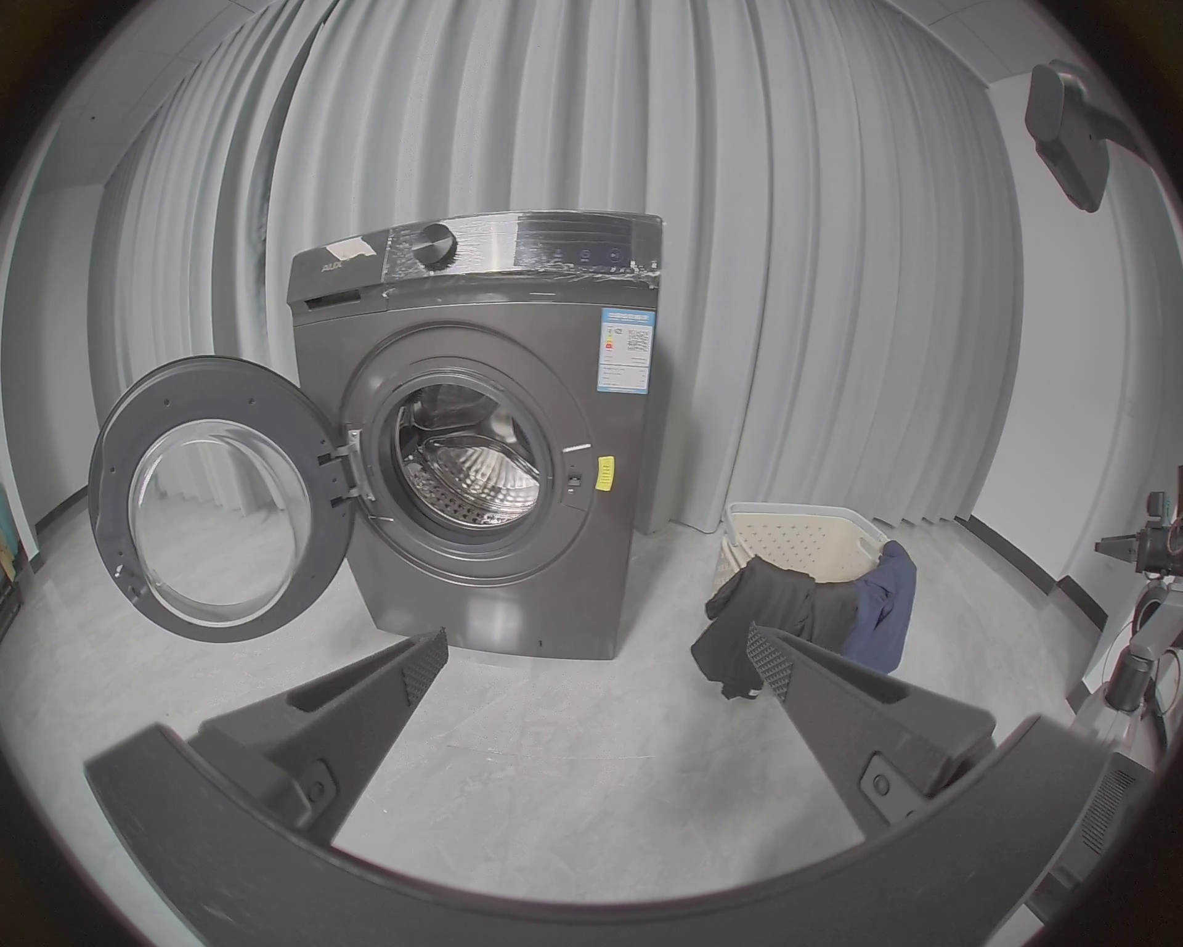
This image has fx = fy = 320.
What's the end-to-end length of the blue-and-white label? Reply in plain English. Maybe 11.3 cm.
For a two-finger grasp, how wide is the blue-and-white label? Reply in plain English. Just about 7.0 cm.
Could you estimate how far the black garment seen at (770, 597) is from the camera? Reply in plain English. That's 46.6 cm.
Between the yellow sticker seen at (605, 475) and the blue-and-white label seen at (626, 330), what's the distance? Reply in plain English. About 21.0 cm apart.
